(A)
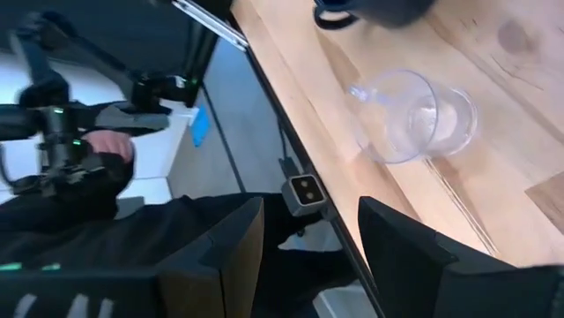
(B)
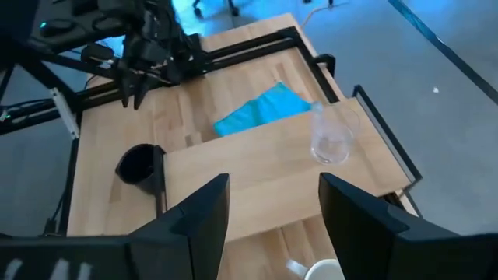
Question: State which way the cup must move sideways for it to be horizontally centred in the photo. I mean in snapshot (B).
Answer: Left.

